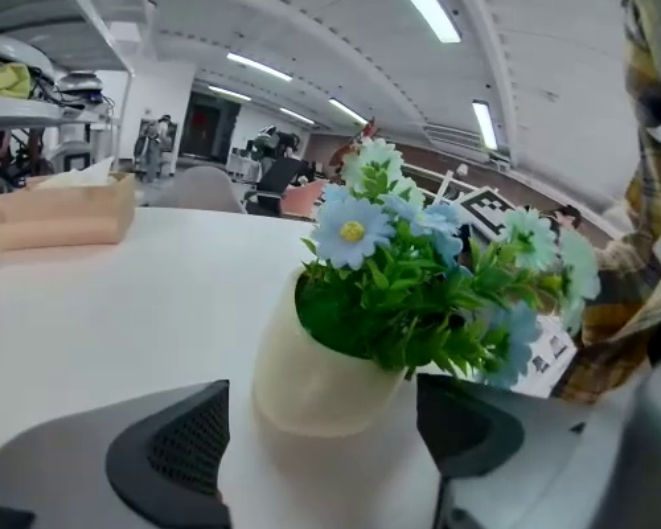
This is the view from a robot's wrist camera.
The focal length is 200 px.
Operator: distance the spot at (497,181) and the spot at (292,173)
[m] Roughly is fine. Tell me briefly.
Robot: Approximately 4.1 m.
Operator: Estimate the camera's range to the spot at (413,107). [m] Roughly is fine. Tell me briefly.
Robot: I'd say 3.2 m.
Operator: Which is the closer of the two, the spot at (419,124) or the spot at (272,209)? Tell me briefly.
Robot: The spot at (272,209) sits closer.
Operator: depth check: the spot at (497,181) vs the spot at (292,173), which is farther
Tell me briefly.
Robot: The spot at (497,181) is further.
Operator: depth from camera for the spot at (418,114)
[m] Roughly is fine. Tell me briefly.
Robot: Around 3.4 m.
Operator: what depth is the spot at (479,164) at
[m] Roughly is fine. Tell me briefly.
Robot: I'd say 3.5 m.
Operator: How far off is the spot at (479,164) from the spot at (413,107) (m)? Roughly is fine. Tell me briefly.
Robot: About 1.8 m.
